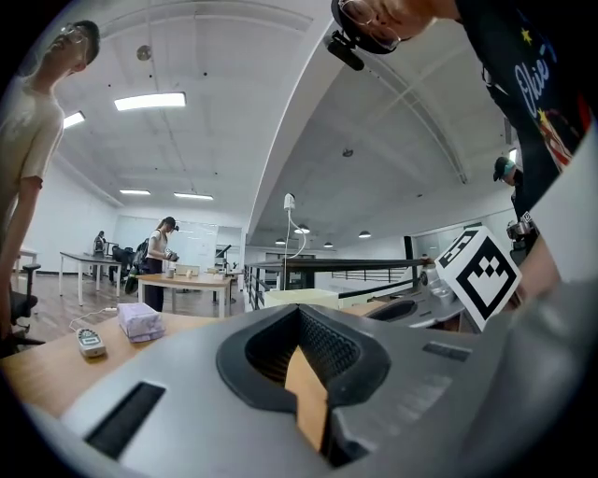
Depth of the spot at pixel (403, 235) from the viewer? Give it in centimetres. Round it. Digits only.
576
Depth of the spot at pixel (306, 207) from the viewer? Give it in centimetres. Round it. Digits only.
552
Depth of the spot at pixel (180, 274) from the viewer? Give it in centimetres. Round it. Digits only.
154
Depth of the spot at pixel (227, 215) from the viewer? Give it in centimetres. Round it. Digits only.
497
